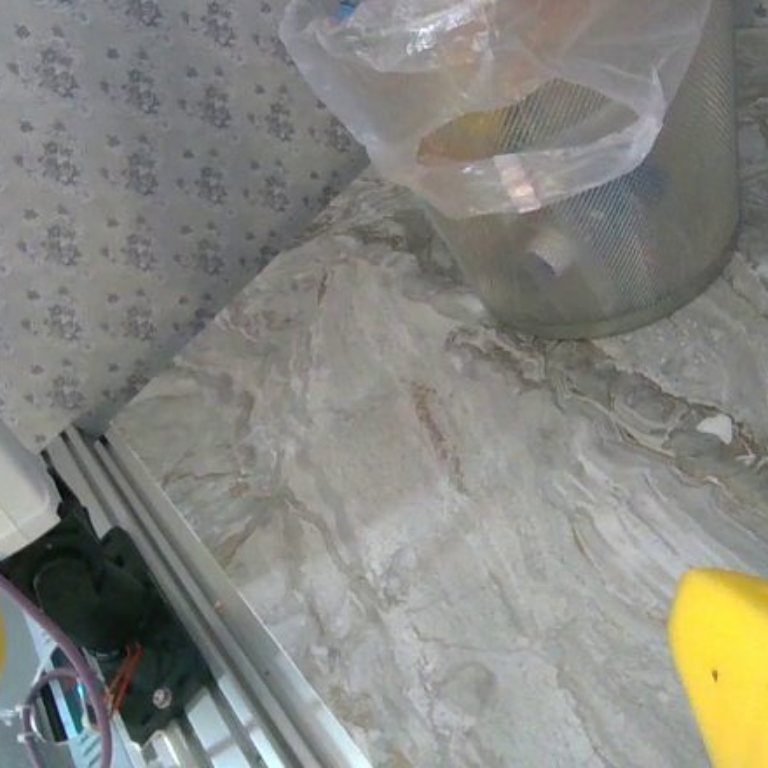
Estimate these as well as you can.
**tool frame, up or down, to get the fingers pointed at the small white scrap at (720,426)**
Down.

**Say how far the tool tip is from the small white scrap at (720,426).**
406 mm.

